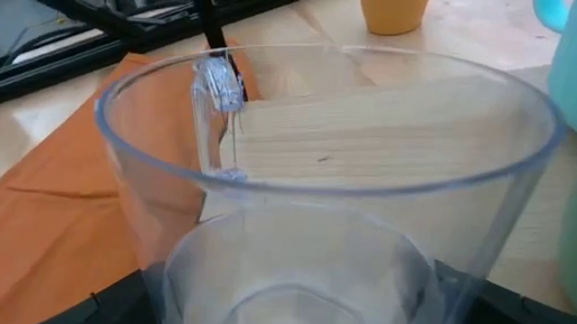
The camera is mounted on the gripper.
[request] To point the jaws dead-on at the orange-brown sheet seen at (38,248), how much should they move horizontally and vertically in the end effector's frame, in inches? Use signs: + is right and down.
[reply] -6.0, 2.1
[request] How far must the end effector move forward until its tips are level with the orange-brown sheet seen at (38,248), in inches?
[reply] 4.5
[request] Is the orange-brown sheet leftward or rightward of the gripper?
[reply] left
